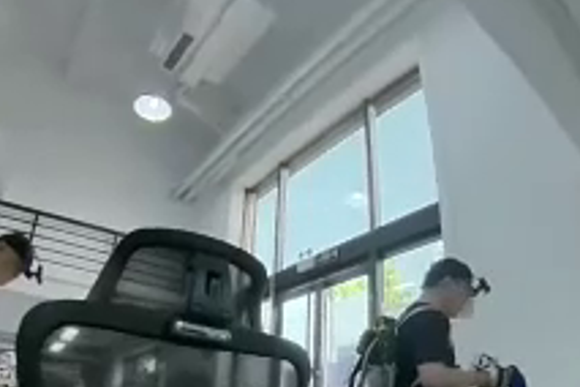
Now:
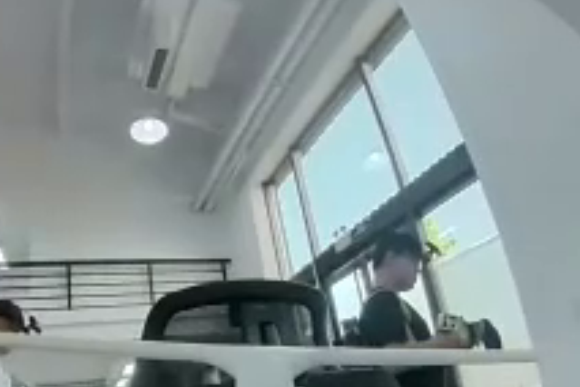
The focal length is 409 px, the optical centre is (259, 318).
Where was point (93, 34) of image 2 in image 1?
[129, 1]
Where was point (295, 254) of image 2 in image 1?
hidden
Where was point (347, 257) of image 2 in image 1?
[305, 279]
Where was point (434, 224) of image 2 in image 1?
[392, 270]
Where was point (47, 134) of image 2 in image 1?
[54, 83]
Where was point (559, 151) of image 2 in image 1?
[520, 231]
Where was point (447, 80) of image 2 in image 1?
[440, 143]
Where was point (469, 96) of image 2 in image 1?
[455, 163]
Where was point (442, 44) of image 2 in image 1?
[443, 110]
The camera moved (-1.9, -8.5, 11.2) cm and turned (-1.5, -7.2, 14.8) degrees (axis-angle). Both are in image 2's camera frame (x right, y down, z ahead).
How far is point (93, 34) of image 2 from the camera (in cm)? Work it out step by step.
In image 1: (129, 1)
Lens distortion: too large to triangulate
Depth by eye ~ 420.4 cm
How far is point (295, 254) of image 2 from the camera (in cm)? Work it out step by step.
In image 1: hidden, so can't triangulate
Depth by eye ~ 558.7 cm
